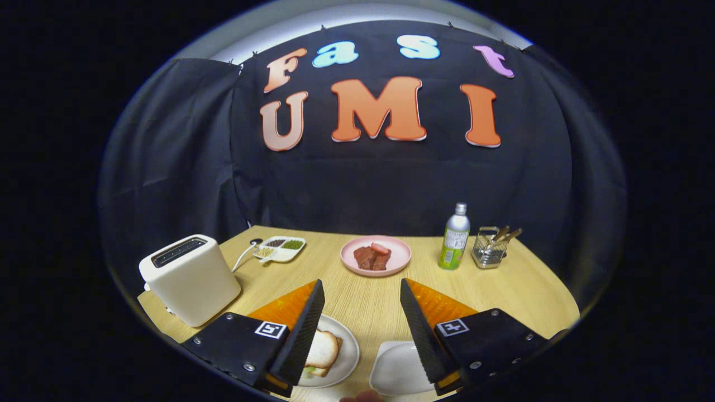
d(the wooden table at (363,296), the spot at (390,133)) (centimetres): 61.9
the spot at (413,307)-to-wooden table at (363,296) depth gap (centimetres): 26.5
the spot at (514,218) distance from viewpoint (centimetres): 58.8
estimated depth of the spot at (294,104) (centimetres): 69.6
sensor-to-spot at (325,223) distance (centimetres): 86.4
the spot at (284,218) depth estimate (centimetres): 95.8
